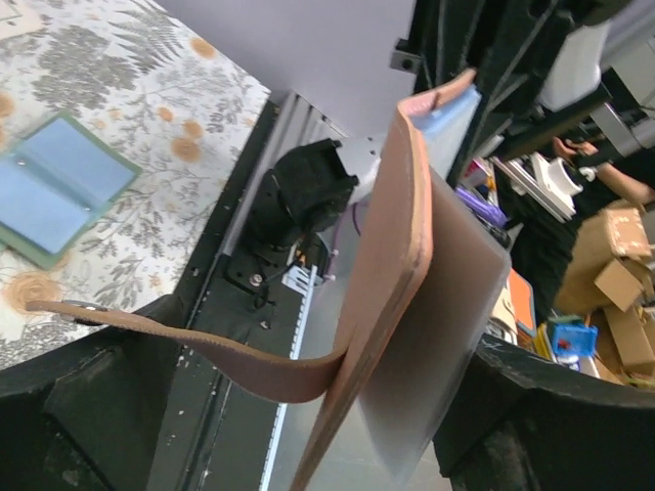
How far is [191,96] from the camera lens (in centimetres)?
60.3

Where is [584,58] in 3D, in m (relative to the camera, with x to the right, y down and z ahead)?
(0.224, -0.163, 0.397)

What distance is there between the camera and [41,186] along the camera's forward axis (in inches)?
15.55

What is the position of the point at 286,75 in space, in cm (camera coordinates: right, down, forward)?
(-7.2, -29.1, 75.0)

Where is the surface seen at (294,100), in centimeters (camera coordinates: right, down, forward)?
(-5.8, -24.9, 75.7)

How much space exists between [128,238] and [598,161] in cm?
124.7

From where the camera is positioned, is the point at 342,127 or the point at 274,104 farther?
the point at 342,127

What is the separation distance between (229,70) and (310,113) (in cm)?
15.7

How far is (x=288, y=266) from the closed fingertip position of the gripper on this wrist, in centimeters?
41.3

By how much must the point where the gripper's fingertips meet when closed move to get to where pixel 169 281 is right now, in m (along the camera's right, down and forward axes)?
(-0.154, 0.018, 0.301)

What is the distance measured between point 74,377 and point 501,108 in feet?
0.721

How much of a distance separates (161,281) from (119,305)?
50mm

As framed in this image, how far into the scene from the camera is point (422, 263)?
0.079 m

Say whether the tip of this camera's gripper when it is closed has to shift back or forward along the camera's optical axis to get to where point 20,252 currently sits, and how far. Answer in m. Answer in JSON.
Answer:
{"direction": "forward", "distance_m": 0.217}

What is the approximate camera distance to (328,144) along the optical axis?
18.79 inches

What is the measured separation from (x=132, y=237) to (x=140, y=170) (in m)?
0.083

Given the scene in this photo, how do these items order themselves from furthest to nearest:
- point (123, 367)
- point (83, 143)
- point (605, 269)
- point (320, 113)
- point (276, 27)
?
point (605, 269)
point (320, 113)
point (276, 27)
point (83, 143)
point (123, 367)

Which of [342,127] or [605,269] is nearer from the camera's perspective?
[342,127]

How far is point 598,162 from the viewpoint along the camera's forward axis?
1239mm

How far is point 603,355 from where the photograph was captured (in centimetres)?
298.9

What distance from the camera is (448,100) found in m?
0.153

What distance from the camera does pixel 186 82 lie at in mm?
608

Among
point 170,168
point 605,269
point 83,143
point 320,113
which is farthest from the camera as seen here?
point 605,269

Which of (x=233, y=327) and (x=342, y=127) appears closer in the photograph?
(x=233, y=327)

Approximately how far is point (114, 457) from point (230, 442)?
38.2 cm

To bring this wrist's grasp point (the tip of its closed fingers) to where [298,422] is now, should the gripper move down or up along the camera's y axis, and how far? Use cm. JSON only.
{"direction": "down", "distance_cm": 17.0}

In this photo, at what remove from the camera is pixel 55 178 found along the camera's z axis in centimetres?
40.7
